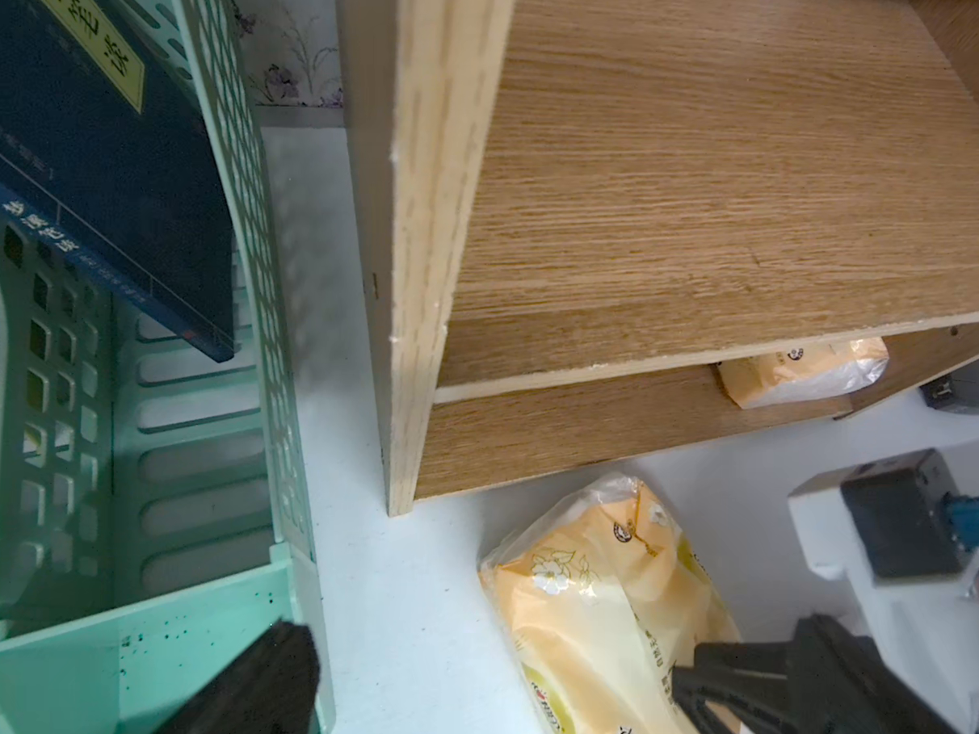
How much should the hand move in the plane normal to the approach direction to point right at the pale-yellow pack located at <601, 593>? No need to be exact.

right 2 cm and down 13 cm

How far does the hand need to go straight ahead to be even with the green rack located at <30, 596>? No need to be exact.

7 cm

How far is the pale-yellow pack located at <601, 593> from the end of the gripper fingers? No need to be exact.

17 cm

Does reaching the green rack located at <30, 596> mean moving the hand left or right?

left

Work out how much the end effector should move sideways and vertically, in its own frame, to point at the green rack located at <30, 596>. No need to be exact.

left 18 cm and down 7 cm

